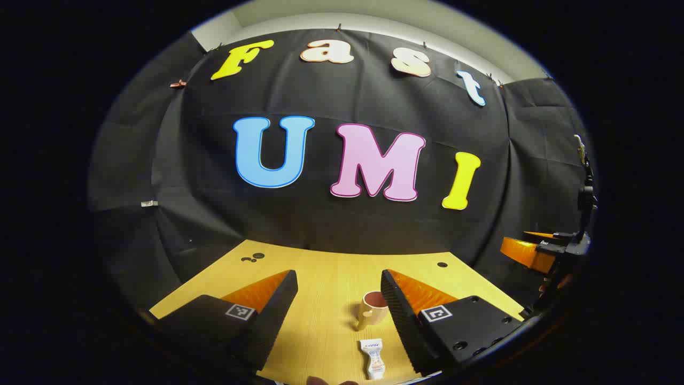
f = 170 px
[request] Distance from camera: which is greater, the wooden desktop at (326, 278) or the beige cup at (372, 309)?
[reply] wooden desktop
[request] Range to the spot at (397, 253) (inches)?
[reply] 29.2
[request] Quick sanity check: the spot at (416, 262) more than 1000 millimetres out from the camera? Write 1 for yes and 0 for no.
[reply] 0
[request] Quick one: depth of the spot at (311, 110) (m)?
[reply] 0.553
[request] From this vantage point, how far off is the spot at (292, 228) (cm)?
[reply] 68.1
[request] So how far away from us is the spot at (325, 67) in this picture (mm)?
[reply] 503
